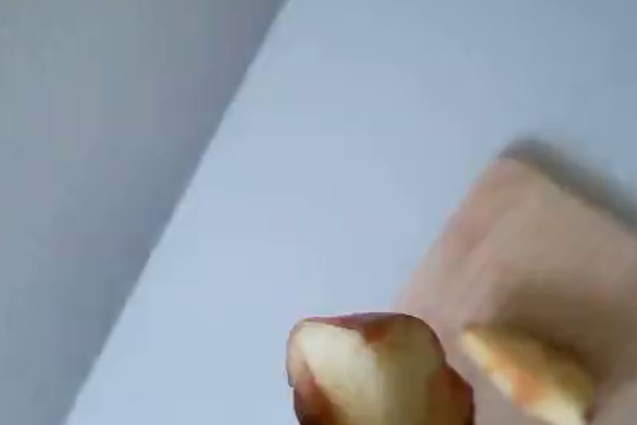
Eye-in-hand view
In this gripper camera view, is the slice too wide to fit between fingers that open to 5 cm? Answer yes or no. No.
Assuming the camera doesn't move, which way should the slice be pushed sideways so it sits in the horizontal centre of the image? Left.
